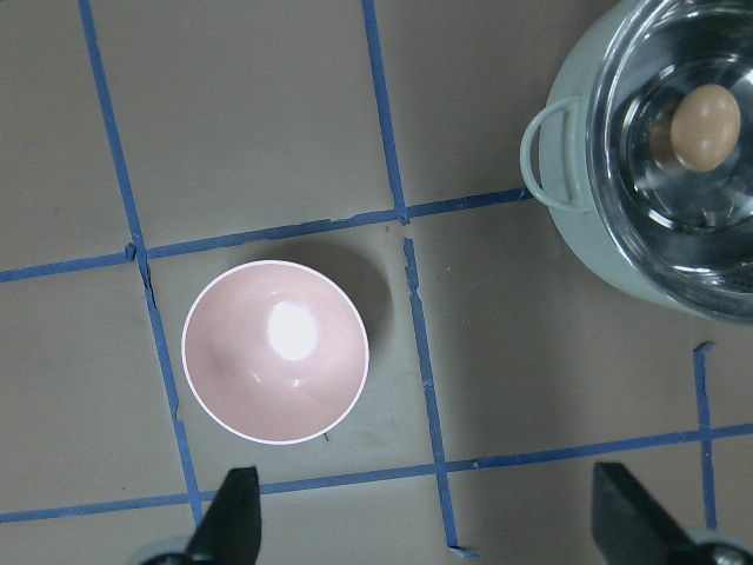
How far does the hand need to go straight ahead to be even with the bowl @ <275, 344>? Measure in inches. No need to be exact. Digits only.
13
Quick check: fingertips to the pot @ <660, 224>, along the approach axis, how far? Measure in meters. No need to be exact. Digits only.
0.26
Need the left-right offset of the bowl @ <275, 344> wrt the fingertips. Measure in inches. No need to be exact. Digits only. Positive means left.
4
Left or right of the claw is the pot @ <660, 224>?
right
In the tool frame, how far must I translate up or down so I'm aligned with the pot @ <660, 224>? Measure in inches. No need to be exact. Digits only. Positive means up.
3
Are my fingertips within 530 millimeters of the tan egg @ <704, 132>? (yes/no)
Yes
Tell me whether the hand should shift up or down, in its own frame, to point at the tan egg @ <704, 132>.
up
